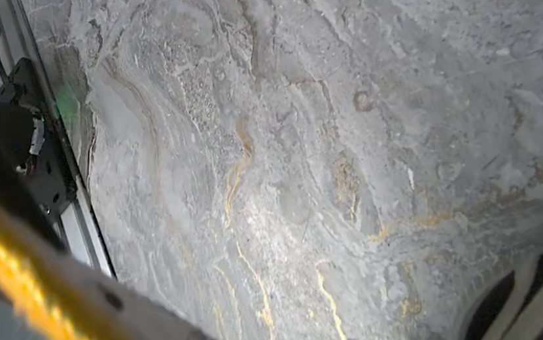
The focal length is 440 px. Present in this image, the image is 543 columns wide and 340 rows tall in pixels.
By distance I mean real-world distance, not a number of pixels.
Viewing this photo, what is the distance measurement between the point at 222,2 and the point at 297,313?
0.728 ft

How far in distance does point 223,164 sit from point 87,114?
0.593ft

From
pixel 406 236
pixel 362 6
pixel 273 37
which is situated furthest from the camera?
pixel 273 37

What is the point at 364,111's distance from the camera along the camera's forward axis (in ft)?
0.910

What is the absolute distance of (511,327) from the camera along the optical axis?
171 mm

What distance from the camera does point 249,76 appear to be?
1.056 ft

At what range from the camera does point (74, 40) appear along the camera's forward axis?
44.7 cm

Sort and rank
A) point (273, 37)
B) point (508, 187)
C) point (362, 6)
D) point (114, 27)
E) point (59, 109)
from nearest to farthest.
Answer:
point (508, 187), point (362, 6), point (273, 37), point (114, 27), point (59, 109)

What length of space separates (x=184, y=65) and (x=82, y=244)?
18.3 cm

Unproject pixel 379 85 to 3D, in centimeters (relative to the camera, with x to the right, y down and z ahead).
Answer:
(6.4, -5.0, 27.5)

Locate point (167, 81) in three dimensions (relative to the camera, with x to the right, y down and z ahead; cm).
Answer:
(-9.1, -7.2, 36.5)

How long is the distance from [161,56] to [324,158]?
0.583 ft

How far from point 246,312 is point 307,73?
15.5 centimetres

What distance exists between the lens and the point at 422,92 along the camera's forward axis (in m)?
0.262

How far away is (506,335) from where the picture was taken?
17.2 cm

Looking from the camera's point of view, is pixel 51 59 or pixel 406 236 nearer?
pixel 406 236

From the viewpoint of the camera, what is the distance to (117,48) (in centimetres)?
40.5

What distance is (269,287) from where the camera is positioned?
298 mm

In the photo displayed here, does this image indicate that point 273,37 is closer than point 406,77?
No

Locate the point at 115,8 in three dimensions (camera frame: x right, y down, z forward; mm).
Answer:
(-158, -151, 413)

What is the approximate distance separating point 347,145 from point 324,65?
5.3cm

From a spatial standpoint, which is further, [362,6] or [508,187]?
[362,6]

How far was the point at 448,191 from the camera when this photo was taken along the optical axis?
25.2cm
